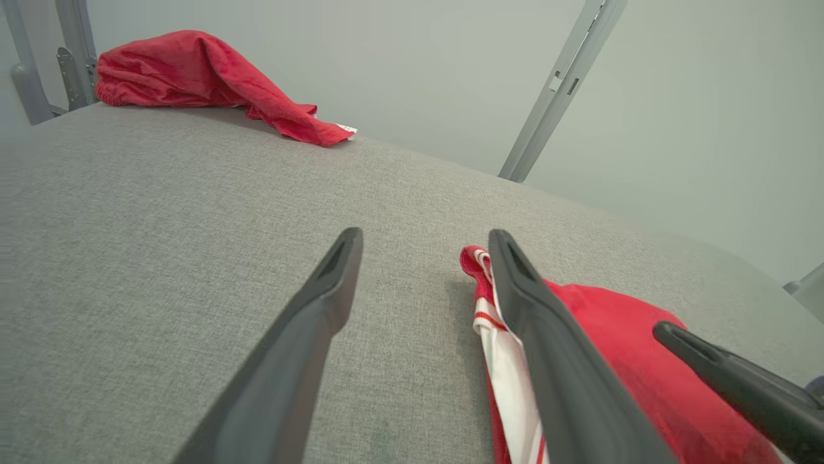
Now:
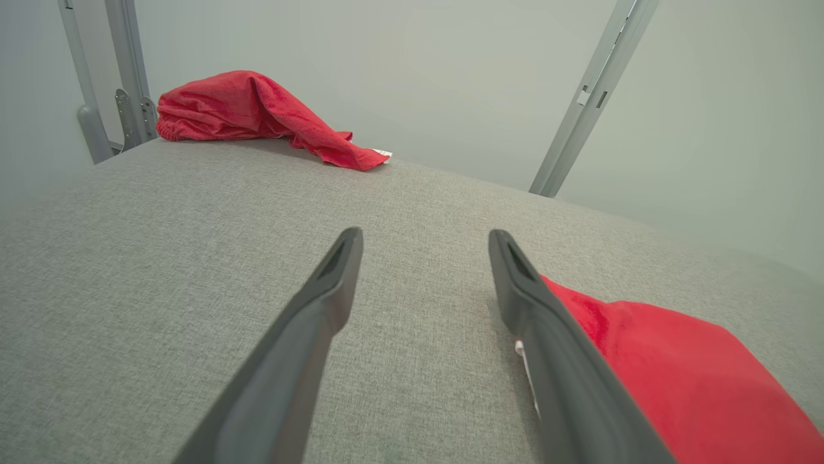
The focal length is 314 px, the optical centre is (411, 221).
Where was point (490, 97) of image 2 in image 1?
[464, 77]
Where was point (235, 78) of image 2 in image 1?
[182, 38]
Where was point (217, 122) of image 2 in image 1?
[164, 87]
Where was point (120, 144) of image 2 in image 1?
[62, 109]
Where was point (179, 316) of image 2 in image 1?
[107, 296]
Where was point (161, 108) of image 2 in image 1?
[100, 69]
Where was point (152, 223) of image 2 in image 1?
[82, 194]
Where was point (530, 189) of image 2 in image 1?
[500, 172]
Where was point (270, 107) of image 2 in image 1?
[222, 72]
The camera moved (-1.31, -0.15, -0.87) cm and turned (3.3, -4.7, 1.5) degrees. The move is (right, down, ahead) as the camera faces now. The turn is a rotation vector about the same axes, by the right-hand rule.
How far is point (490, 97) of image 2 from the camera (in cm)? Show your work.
Same point in image 1: (464, 77)
Lens distortion: small
Corrected for the turn = (464, 77) rotated by (-3.3, 4.7, -1.5) degrees = (486, 95)
Parallax in x = 486 - 490 = -4 px, too small to triangulate
Depth ≈ 67.1 cm
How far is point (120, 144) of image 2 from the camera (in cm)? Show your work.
Same point in image 1: (62, 109)
Lens distortion: too large to triangulate
Depth ≈ 75.8 cm
